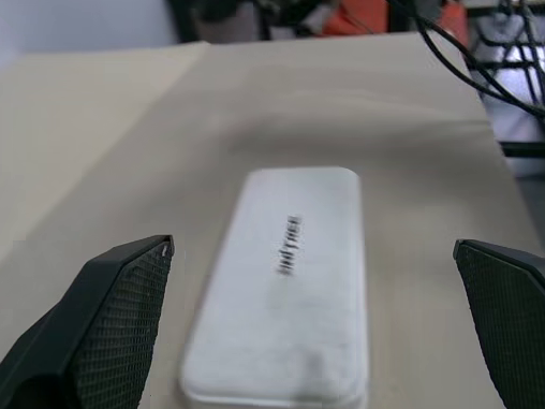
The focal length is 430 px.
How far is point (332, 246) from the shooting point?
26.1 cm

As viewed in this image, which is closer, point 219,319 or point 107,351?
point 107,351

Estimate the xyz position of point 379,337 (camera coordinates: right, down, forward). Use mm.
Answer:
(58, 73, 225)

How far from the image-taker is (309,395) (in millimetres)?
185

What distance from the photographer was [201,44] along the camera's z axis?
0.771 m

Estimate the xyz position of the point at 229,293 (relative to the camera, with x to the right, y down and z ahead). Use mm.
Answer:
(-24, 51, 239)

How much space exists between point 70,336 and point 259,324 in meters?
0.165

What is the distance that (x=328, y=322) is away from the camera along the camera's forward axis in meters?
0.215

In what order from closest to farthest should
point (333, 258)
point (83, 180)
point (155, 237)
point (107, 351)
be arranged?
point (107, 351) → point (155, 237) → point (333, 258) → point (83, 180)

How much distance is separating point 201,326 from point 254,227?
3.28 inches

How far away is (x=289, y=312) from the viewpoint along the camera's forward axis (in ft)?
0.729

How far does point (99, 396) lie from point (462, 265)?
8.2 centimetres

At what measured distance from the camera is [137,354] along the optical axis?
0.078 metres

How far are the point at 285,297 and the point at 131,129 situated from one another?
0.353 meters

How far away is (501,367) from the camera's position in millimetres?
79

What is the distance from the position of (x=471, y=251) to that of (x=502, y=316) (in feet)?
0.062

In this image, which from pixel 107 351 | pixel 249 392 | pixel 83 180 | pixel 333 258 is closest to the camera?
pixel 107 351

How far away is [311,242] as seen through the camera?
266 millimetres

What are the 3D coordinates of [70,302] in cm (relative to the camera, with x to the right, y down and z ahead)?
(-3.2, 1.5, 6.7)

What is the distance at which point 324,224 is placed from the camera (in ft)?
0.914

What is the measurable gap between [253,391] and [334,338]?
4.7 centimetres

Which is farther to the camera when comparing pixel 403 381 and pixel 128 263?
pixel 403 381

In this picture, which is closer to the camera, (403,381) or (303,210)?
(403,381)
